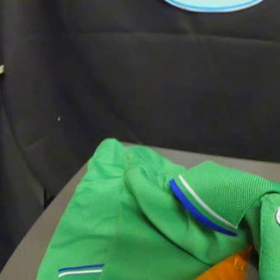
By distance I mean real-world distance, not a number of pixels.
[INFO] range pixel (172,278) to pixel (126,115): 66.1 cm.
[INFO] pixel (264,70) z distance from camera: 56.3 cm.
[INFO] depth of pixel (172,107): 70.9 cm.
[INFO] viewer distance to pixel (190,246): 15.4 cm.
